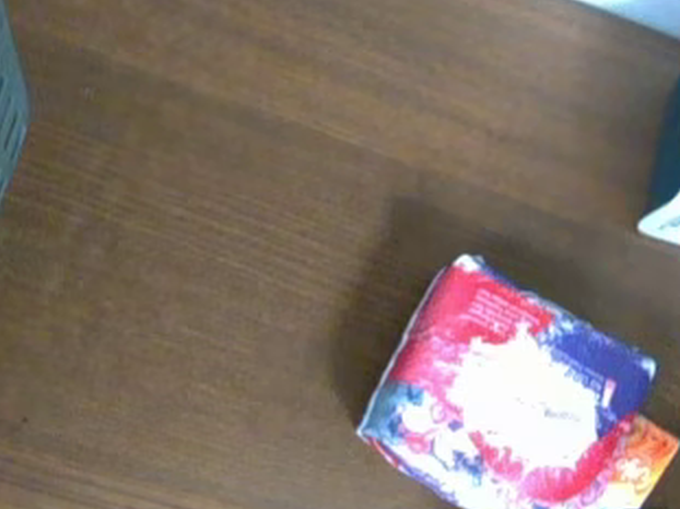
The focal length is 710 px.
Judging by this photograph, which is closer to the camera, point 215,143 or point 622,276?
point 215,143

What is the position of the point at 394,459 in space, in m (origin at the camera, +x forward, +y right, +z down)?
(0.399, 0.030, 0.116)

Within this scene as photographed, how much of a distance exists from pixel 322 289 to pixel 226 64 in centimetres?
16.0

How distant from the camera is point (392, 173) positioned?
0.477 m

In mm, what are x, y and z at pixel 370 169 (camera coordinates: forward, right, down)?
(474, 18, -55)

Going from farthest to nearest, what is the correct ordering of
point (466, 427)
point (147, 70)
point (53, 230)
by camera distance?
point (147, 70) > point (53, 230) > point (466, 427)

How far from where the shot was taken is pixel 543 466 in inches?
15.75

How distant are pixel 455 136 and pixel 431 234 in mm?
69

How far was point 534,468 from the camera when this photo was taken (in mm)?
399

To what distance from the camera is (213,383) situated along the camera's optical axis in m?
0.430

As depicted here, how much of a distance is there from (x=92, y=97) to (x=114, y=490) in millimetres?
246

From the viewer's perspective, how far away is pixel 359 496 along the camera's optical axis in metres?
0.435

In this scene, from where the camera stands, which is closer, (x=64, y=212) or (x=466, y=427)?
(x=466, y=427)

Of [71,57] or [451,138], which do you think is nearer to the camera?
[71,57]

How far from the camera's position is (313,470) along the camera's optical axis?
432 millimetres

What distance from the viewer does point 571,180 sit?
1.641 ft

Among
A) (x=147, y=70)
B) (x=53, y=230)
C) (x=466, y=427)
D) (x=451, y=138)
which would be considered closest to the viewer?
(x=466, y=427)

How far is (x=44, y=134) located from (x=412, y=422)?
285mm

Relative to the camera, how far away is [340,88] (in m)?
0.479

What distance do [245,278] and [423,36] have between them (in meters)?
0.204

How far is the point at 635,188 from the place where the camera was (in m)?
0.508

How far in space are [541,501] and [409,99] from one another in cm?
26.4

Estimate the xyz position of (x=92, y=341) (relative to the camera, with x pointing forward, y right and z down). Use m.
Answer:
(0.419, -0.152, 0.053)
